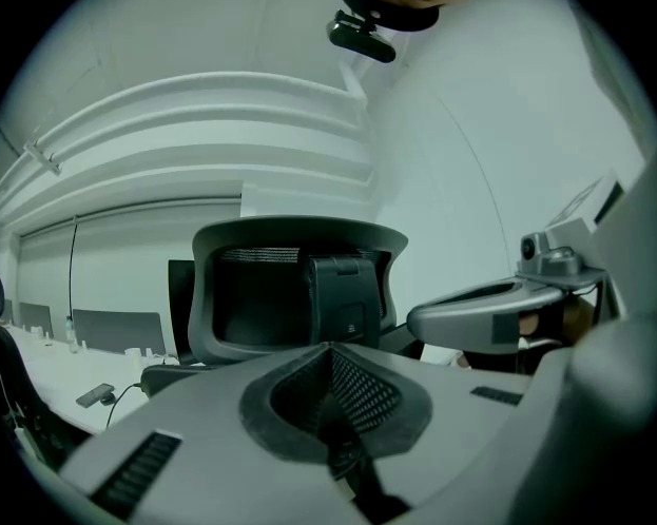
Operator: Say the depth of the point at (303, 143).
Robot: 85.7 centimeters
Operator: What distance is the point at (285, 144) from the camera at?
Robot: 81.5 centimeters
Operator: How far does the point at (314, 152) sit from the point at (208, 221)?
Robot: 79.0 centimeters
